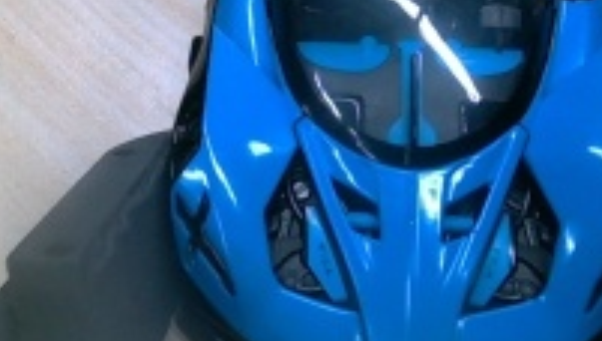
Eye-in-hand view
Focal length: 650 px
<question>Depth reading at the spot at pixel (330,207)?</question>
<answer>0.077m.</answer>
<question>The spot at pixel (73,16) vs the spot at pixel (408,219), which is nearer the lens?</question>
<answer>The spot at pixel (408,219) is closer to the camera.</answer>
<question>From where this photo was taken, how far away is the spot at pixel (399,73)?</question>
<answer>Roughly 0.080m.</answer>
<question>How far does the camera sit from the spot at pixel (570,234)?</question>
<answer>It's roughly 0.073m from the lens.</answer>
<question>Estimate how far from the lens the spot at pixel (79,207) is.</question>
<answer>Looks like 0.071m.</answer>
